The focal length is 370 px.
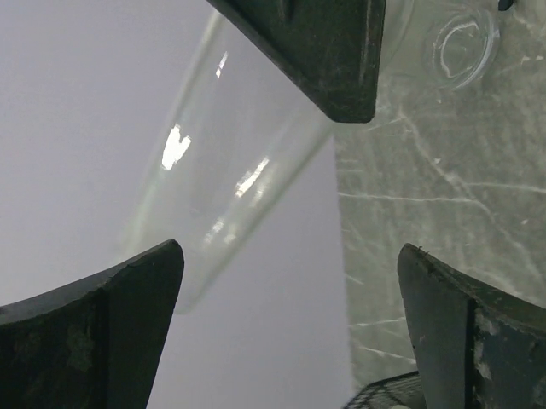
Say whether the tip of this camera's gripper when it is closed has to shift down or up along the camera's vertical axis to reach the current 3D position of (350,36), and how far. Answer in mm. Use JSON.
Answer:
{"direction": "up", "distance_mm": 61}

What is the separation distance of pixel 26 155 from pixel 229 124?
28.9 centimetres

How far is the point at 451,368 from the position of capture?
0.09 m

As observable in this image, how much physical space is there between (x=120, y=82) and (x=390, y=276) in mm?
522

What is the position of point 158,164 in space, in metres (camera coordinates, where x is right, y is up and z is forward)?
(-0.175, 0.061, 0.586)

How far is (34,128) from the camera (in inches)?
21.90

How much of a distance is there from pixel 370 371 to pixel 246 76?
1.696 ft

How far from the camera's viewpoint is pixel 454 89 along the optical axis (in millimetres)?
435

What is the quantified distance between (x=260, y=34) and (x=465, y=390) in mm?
103

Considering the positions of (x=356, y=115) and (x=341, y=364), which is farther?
(x=341, y=364)

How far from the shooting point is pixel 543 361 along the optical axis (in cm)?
5.8

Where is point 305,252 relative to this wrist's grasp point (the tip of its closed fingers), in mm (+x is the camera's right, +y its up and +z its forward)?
(53, -67, 505)

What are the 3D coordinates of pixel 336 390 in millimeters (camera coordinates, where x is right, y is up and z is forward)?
(110, -320, 621)

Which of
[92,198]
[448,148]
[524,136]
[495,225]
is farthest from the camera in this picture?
[92,198]

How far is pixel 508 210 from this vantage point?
14.31 inches

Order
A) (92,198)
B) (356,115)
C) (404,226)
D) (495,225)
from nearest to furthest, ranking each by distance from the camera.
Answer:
(356,115) < (495,225) < (404,226) < (92,198)

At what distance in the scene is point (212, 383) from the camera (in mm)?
563

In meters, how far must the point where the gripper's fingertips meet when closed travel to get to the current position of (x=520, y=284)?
0.32

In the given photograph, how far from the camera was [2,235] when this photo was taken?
519 mm

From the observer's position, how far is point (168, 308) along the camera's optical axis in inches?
5.36

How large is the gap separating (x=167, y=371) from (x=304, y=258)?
10.91 inches

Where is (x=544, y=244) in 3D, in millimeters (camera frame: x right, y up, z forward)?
(259, -39, 326)

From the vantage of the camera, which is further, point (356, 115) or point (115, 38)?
point (115, 38)

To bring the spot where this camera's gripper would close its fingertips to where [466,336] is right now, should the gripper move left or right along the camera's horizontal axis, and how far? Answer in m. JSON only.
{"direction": "right", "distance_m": 0.040}

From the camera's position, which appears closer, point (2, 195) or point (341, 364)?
point (2, 195)

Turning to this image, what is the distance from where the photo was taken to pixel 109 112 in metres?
0.59

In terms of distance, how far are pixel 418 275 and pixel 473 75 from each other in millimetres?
385
